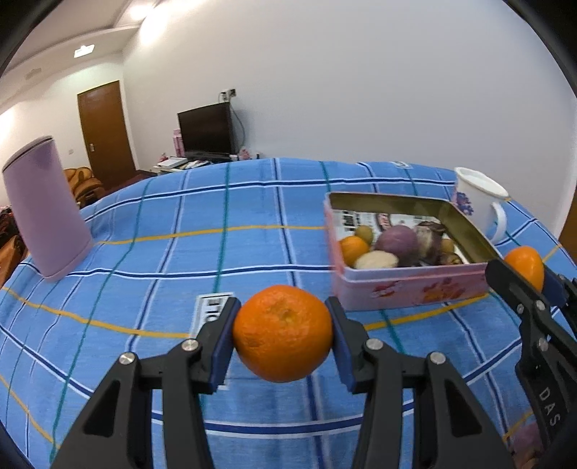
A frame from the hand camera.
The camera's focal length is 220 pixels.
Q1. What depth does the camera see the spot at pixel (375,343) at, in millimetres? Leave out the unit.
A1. 76

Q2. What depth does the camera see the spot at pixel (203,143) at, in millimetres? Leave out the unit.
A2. 1765

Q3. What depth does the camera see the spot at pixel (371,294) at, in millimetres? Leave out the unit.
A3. 173

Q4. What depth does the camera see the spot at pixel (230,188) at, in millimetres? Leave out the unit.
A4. 329

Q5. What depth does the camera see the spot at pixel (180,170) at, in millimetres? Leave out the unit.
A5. 1802

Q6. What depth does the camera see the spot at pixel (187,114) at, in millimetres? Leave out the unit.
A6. 1669

